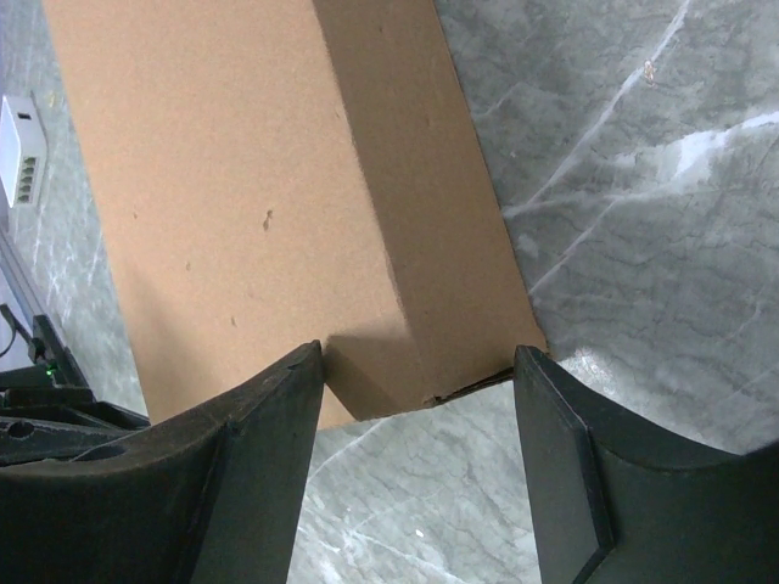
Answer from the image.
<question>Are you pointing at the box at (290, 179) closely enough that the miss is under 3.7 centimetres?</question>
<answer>No</answer>
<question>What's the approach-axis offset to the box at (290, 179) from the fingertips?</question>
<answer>3.9 centimetres</answer>
